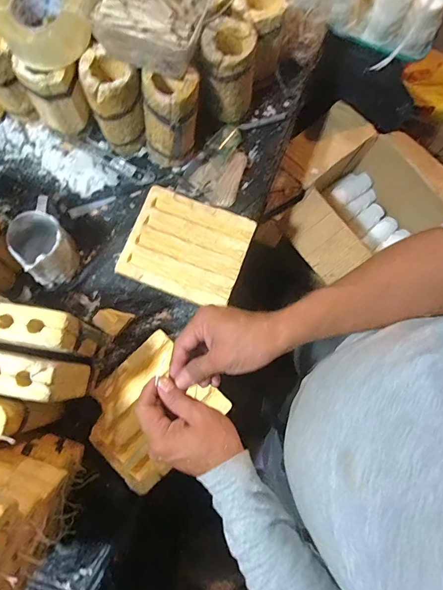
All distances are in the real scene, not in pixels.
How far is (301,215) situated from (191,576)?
46.50 inches

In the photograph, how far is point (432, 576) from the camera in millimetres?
190

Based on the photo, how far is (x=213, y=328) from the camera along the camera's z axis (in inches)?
14.89

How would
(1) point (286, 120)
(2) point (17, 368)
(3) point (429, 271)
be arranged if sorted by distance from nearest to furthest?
(3) point (429, 271) < (2) point (17, 368) < (1) point (286, 120)

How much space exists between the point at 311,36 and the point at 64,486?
86.7cm

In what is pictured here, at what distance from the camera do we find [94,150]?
27.78 inches

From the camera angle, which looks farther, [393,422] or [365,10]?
[365,10]

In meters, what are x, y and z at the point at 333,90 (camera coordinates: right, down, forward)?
(0.263, -0.482, 0.901)

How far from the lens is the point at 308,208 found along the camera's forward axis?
888mm

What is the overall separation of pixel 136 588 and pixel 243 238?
1.096 meters

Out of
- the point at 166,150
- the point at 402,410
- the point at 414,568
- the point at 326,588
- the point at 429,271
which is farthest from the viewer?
the point at 166,150

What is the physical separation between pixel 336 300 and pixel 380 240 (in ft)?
2.389

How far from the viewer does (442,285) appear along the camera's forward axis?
1.265 ft

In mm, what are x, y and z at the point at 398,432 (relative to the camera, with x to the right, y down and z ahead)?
(123, 96, 254)

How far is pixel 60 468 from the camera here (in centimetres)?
46.3

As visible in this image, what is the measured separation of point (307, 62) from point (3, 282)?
712 mm

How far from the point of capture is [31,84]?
0.592 meters

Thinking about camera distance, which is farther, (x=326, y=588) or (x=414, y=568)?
(x=326, y=588)

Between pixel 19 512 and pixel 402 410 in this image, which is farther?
pixel 19 512

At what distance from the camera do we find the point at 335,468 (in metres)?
0.280

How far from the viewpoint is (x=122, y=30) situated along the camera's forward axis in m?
0.519

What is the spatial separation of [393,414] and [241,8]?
662 mm

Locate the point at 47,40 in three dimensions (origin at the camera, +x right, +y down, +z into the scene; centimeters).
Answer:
(-26.0, -37.9, 55.8)
